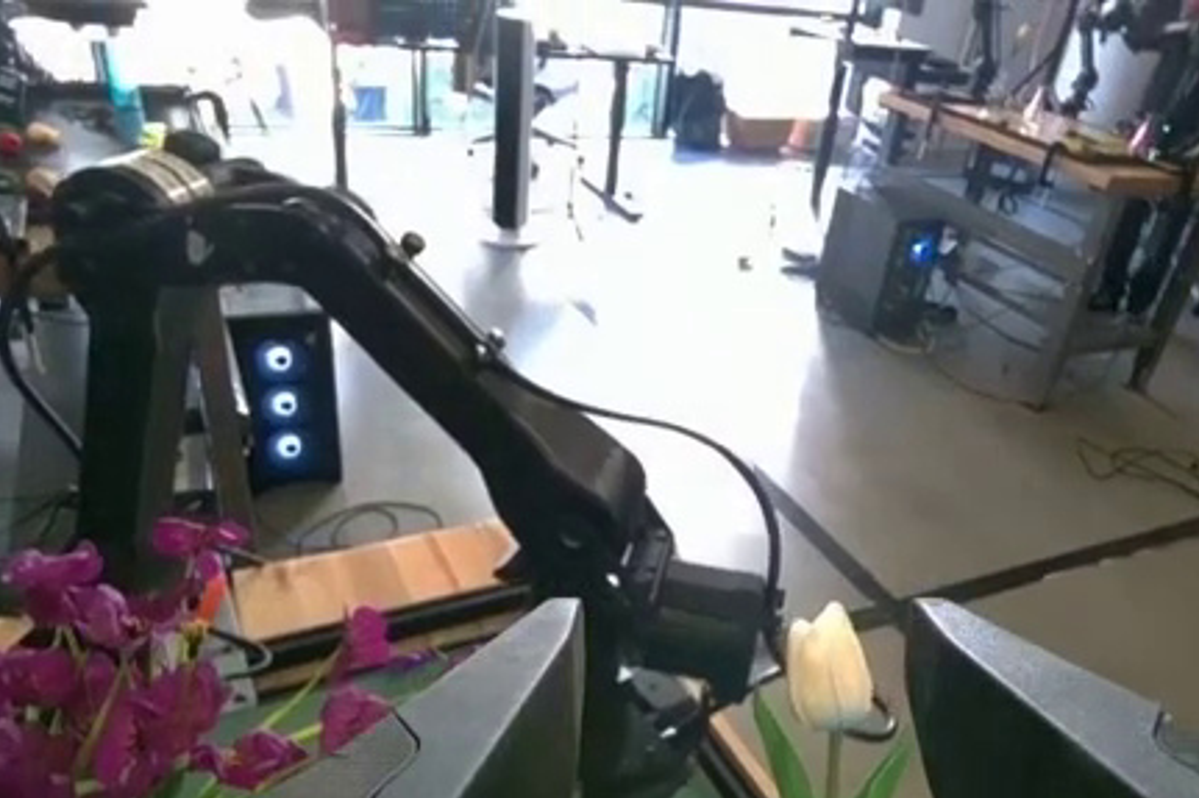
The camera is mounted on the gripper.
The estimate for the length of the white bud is 2 inches.
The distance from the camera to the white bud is 14 inches.
